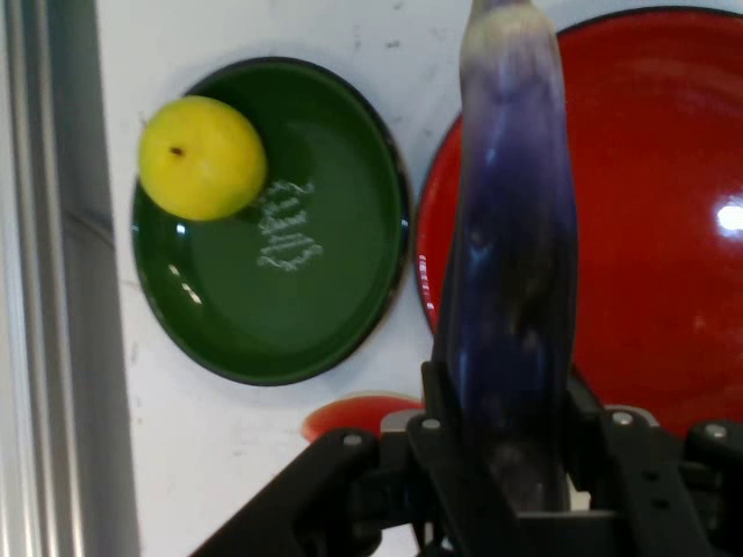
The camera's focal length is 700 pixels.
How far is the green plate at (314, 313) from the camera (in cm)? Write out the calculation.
Physical span ≈ 21.9 cm
Opposite edges: (196, 356), (352, 93)
Span in pixels = √((352 − 196)² + (356 − 93)²) = 306 px
Depth = focal length × physical span ÷ span in pixels = 700 × 21.9 ÷ 306 = 50.1 cm
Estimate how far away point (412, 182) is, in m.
0.464
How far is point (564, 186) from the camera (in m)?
0.154
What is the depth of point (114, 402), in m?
0.775
